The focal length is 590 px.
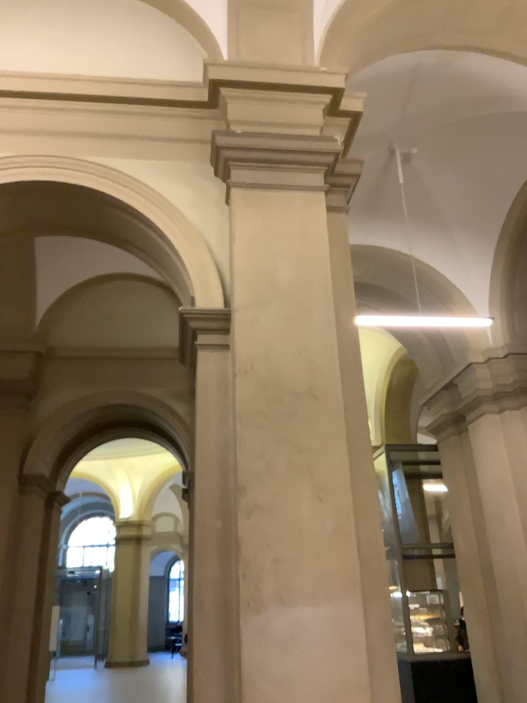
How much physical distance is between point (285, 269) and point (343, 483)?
3.80 ft

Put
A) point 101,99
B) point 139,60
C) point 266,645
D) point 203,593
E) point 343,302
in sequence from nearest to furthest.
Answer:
point 266,645 → point 203,593 → point 343,302 → point 101,99 → point 139,60

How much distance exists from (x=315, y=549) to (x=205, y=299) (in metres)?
1.42

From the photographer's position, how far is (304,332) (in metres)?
3.03

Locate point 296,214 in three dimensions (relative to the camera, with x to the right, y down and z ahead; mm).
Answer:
(192, -733, 3332)

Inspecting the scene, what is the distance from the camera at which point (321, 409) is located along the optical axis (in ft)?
9.43

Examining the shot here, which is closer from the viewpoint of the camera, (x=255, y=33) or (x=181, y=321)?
(x=181, y=321)

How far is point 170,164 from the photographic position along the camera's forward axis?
141 inches

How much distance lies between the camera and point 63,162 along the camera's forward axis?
3.51 m

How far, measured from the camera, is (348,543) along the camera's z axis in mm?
2664

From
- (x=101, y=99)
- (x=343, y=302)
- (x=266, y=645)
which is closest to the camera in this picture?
(x=266, y=645)

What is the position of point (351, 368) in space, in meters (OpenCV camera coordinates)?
(0.47, 0.13, 3.14)

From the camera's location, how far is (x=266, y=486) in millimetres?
2693

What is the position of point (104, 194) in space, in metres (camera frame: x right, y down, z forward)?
(-0.93, -0.87, 3.46)

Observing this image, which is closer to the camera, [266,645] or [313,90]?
[266,645]

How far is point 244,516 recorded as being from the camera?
2.72m

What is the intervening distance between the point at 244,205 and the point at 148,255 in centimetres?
76

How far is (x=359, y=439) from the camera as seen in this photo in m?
3.04

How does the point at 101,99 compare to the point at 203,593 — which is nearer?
the point at 203,593

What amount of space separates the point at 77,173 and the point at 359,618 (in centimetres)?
281

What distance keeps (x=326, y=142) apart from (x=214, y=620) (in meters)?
2.65

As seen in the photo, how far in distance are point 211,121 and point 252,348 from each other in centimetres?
160

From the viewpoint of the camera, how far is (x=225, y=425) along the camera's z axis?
2.90 m
